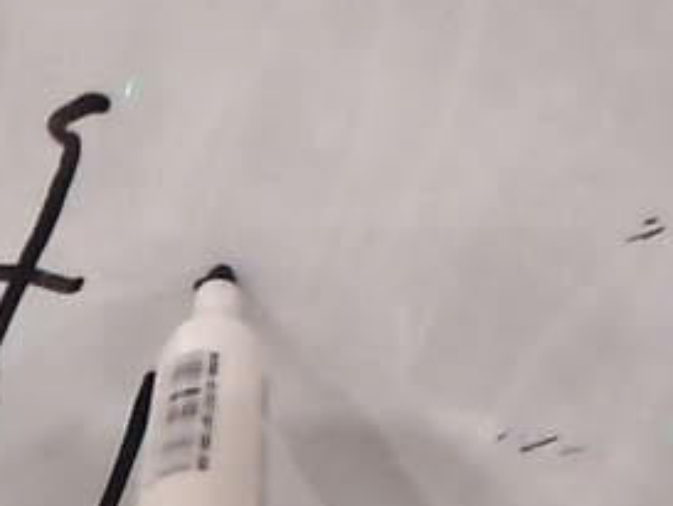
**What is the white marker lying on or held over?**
A pale grey surface

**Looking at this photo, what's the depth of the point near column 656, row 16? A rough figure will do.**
The camera is separated from the point near column 656, row 16 by 15 centimeters.

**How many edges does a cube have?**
Twelve edges

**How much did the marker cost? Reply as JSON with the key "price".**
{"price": "can't tell from the photo"}

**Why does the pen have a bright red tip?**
The pen's tip is actually black, not red.

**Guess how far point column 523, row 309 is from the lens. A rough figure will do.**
Seen from the camera, point column 523, row 309 lies at a depth of 16 centimeters.

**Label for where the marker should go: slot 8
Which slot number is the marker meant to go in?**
The marker is meant to go in slot 8.

